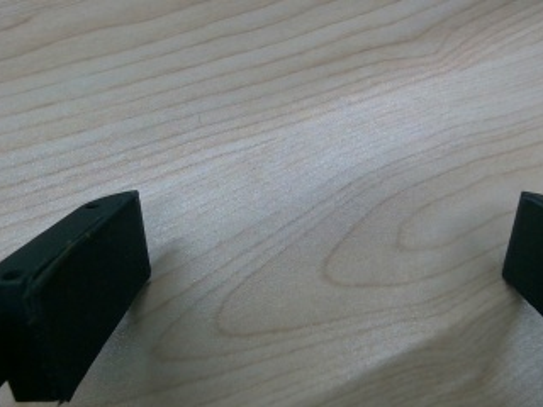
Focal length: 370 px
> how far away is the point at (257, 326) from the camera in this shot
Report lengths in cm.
11.1 centimetres.
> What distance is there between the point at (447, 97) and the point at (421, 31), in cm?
3.6 centimetres.
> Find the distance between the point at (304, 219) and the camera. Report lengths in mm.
124 millimetres.
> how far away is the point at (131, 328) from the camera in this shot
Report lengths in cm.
11.2 centimetres.
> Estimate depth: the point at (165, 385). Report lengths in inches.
4.2 inches.
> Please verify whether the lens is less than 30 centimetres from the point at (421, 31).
Yes.
